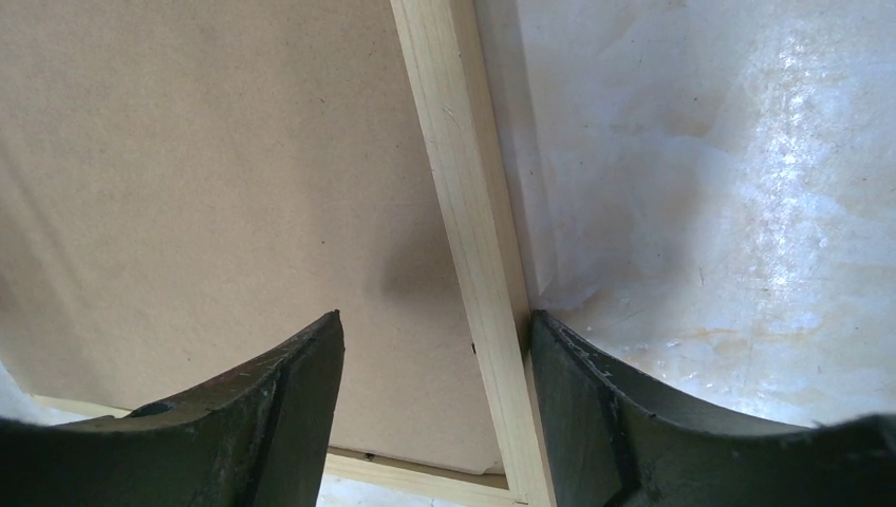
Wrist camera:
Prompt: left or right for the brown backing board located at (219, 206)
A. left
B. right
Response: A

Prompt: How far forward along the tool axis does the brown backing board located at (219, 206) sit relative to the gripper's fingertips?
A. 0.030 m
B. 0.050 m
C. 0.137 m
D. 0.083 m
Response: B

